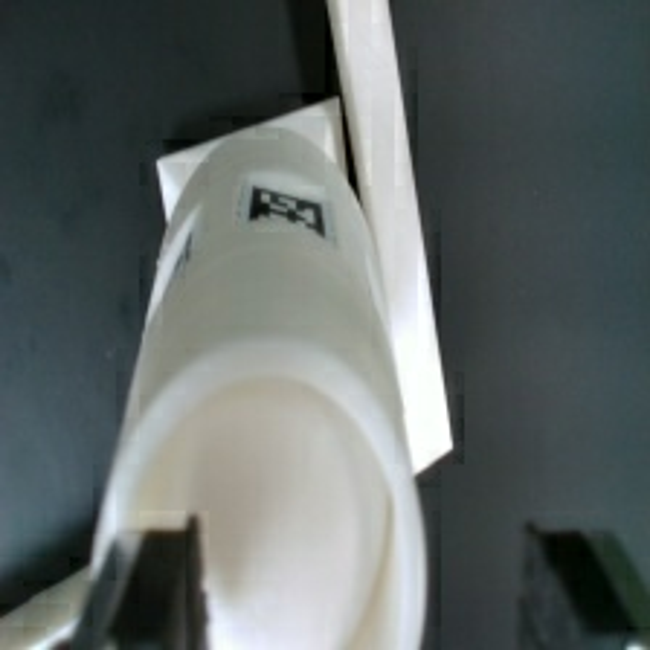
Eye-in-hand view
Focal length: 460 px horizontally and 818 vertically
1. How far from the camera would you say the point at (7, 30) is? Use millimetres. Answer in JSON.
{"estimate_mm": 202}
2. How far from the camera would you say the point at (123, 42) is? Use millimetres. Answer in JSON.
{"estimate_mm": 209}
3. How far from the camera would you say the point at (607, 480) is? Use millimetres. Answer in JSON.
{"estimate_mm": 277}
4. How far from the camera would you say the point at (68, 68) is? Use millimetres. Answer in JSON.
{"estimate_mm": 207}
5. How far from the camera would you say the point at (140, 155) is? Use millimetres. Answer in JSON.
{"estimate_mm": 216}
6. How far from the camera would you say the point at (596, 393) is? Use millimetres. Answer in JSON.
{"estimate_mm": 267}
